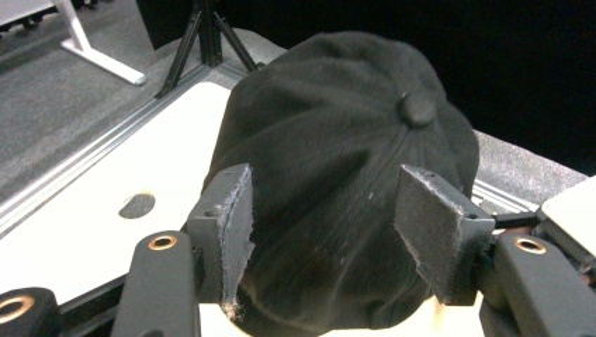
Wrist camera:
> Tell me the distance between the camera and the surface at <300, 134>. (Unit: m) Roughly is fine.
The surface at <300, 134> has a depth from the camera of 0.17 metres.
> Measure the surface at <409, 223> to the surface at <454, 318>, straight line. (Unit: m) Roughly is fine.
The segment joining the surface at <409, 223> and the surface at <454, 318> has a length of 0.34 metres.
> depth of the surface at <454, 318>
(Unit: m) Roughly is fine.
The surface at <454, 318> sits 0.36 metres from the camera.
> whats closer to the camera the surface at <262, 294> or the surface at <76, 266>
The surface at <262, 294> and the surface at <76, 266> differ in depth, and the closer of them is the surface at <262, 294>.
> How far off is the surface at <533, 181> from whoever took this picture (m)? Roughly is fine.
The photo places the surface at <533, 181> at a depth of 1.37 metres.
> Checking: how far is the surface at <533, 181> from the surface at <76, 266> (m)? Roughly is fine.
In the real scene, the surface at <533, 181> and the surface at <76, 266> are separated by 1.67 metres, point to point.
